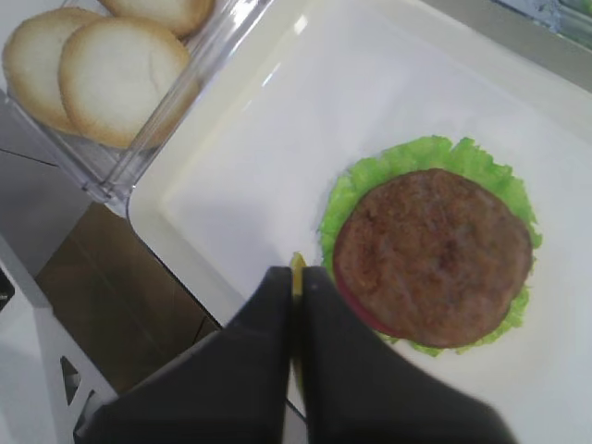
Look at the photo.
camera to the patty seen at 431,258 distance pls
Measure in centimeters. 23 cm
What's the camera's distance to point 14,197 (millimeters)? 1147 mm
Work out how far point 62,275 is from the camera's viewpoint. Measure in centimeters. 135 cm
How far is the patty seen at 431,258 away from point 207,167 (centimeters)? 18 cm
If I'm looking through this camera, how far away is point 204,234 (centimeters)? 33 cm
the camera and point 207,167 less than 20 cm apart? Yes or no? no
